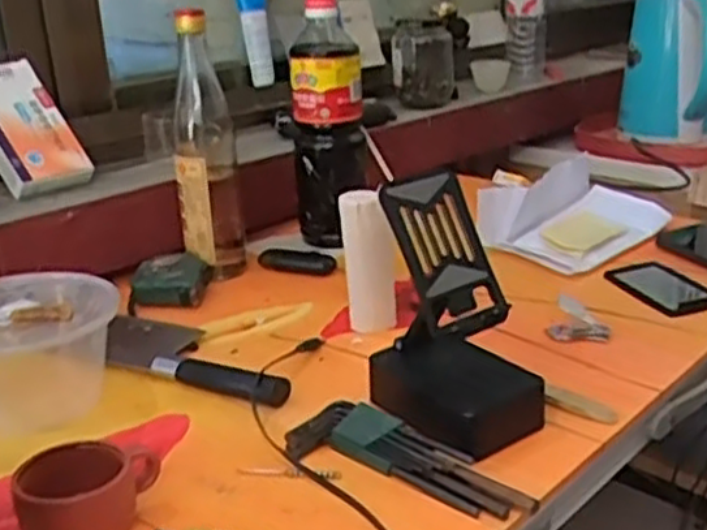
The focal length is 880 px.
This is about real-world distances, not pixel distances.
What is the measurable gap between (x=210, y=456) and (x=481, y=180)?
0.684 m

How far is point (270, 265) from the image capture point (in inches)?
36.77

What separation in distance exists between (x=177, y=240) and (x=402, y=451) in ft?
1.400

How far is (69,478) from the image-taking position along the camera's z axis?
0.527 meters

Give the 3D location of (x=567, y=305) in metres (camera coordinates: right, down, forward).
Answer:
(0.182, 0.034, 0.740)

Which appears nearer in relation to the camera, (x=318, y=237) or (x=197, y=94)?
(x=197, y=94)

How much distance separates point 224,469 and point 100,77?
0.526m

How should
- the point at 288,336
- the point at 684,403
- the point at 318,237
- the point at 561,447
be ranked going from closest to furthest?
1. the point at 561,447
2. the point at 684,403
3. the point at 288,336
4. the point at 318,237

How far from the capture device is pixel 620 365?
2.264 feet

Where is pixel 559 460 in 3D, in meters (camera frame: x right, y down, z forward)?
(0.137, 0.130, 0.576)

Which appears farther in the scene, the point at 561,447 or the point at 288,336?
the point at 288,336

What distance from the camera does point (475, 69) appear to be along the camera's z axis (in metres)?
1.310

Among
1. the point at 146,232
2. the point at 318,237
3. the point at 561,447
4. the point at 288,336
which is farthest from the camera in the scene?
the point at 318,237

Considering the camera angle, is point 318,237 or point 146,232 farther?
point 318,237

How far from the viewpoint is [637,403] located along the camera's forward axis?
630mm

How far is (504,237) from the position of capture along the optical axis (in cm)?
97.0

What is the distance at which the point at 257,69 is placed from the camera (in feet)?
3.687

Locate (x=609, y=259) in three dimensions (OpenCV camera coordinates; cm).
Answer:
(25.6, -0.5, 86.6)

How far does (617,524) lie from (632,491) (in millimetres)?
107

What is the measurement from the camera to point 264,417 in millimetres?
654

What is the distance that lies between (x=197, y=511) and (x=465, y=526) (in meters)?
0.166

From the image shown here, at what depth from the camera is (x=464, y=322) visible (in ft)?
1.991

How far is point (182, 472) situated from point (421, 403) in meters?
0.167
